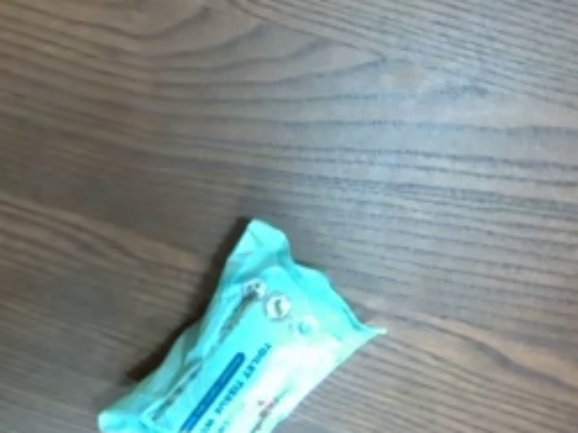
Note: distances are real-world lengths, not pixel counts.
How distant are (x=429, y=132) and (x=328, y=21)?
0.08m

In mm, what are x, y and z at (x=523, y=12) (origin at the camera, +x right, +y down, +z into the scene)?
(120, -105, 392)

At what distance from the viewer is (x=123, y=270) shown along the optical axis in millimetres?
390

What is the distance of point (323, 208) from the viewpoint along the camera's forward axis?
0.40 meters

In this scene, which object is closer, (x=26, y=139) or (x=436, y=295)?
(x=26, y=139)

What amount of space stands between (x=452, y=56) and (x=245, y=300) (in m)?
0.16

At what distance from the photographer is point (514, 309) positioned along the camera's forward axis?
0.41 meters

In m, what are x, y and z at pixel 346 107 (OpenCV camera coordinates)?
(0.029, -0.057, 0.390)

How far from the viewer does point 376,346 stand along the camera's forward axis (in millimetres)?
405

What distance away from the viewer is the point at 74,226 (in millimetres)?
385

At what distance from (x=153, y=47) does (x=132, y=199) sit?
8.0 cm

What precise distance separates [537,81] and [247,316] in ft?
0.63

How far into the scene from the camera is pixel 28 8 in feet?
1.22

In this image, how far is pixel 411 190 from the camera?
1.304 feet

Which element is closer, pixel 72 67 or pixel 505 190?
pixel 72 67

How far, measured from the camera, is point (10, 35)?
371 mm

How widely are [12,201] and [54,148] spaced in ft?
0.12

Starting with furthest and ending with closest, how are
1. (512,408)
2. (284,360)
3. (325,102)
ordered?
(512,408), (325,102), (284,360)

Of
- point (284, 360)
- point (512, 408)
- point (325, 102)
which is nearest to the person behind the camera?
point (284, 360)

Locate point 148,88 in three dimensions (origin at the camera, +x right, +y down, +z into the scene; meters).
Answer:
(-0.074, -0.067, 0.381)

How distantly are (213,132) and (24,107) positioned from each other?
0.10 metres

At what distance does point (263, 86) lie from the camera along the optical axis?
0.39 meters
